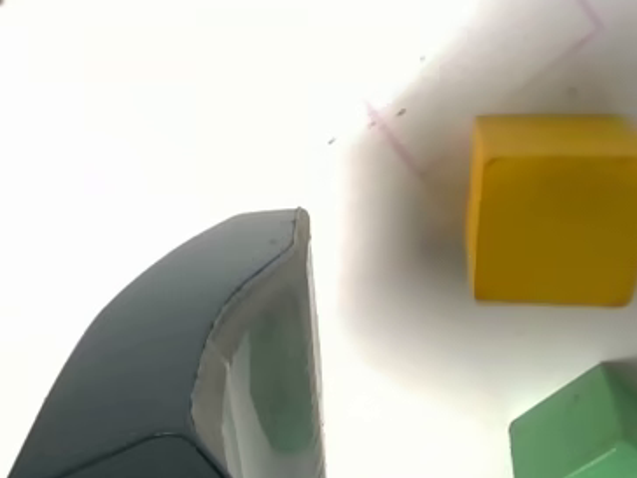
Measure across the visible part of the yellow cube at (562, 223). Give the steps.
Actual span ≈ 5.3 cm
Edges: (557, 306), (569, 115)
Span in the image = √((569 − 557)² + (306 − 115)²) = 191 px
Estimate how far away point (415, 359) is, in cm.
23.7
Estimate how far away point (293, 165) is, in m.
0.212
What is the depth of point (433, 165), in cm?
20.5
